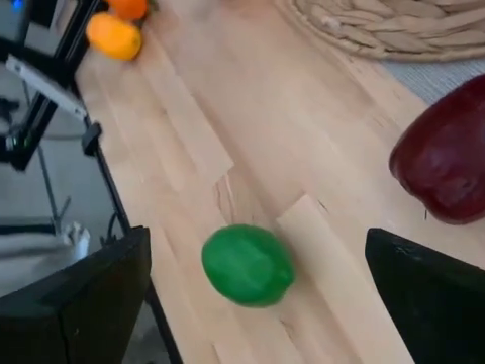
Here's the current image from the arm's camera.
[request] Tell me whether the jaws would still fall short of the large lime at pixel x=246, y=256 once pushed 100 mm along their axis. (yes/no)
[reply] yes
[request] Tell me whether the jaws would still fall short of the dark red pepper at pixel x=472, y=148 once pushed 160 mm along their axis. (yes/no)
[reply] no
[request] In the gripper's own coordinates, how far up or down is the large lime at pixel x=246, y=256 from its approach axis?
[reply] It's 92 mm down in the gripper's frame.
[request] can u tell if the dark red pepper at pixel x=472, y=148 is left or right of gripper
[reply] Right for the dark red pepper at pixel x=472, y=148.
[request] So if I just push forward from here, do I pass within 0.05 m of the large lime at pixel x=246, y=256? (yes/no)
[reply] no
